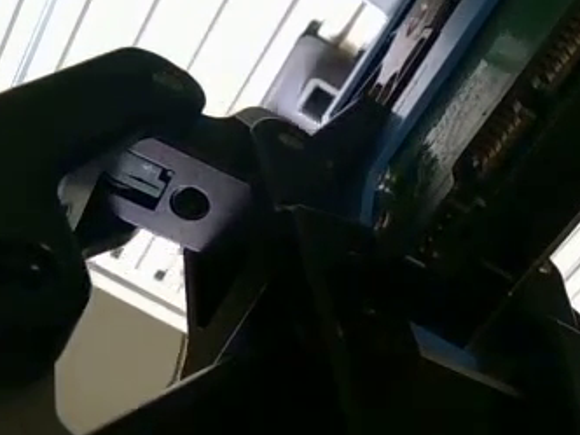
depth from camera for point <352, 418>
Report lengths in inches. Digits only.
2.8

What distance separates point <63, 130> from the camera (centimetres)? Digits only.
9.4

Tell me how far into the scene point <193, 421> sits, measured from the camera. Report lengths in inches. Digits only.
2.9

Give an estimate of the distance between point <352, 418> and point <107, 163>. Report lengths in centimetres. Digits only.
4.9

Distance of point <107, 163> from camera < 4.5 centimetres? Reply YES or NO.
NO.

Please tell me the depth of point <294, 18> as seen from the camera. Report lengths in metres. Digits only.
0.473

